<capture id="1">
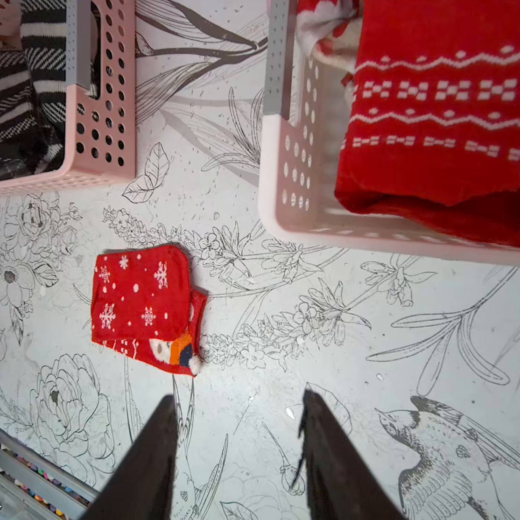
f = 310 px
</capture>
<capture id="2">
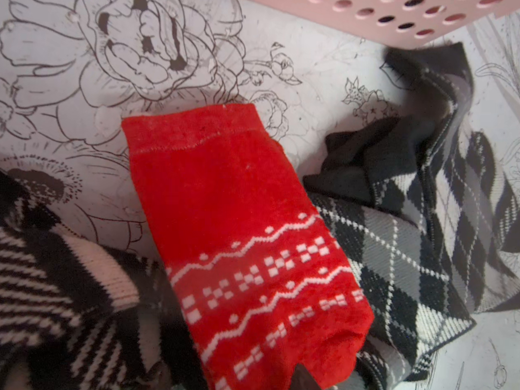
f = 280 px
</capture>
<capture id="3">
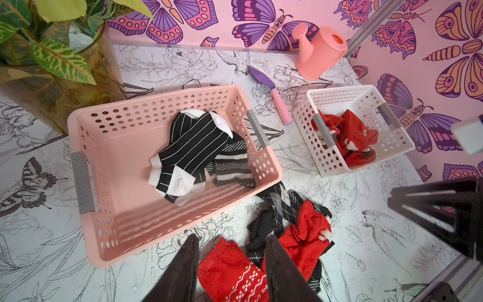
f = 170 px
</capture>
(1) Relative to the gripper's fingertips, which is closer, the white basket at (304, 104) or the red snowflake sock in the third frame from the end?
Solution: The white basket
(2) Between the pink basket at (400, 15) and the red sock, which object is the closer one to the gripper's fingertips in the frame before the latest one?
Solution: The red sock
